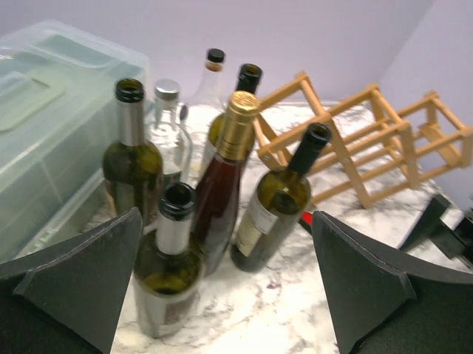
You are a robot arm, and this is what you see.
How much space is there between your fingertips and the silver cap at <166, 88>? 0.281 meters.
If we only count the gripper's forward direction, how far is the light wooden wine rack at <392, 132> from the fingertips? 0.287 meters.
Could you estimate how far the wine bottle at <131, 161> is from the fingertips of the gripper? 0.222 meters.
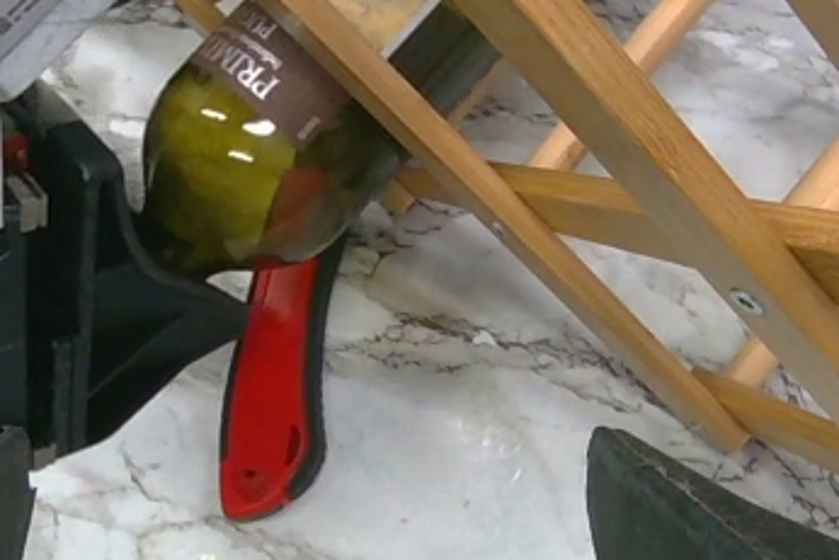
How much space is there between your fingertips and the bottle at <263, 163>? 0.149 meters.
